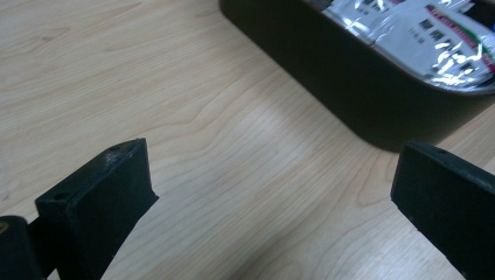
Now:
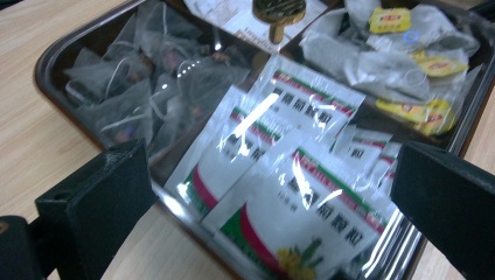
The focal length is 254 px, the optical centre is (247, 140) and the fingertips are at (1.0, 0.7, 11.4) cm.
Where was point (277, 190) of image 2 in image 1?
[409, 27]
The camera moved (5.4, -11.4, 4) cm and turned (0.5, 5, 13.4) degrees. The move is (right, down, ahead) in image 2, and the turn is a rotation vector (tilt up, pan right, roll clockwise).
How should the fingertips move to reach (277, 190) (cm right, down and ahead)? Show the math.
In image 1: (409, 27)
Lens distortion: small
Corrected for the turn = (409, 27) rotated by (-0.5, -5, -13.4) degrees = (351, 4)
Parallax in y = 4 − 190 = -186 px
Pixels from centre = 4 − 140 = -136 px
Depth = (focal length × move down − pixels from centre × move ahead) / parallax = (254 × (-11.4) − (-136) × 4) / (-186) = (-2895.6 − (-544)) / (-186) = -2351.6 / (-186) = 12.6 cm
Right of the camera = (x − centre x) × depth / focal length = (277 − 247) × 12.6 / 254 = 1.5 cm
Down from the camera = (y − centre y) × depth / focal length = (190 − 140) × 12.6 / 254 = 2.5 cm
From the fingertips = (right, down, depth) − fingertips = (1.5, 2.5, 12.6) − (1.0, 0.7, 11.4) = (0.5, 1.8, 1.2) cm
Between the fingers? no
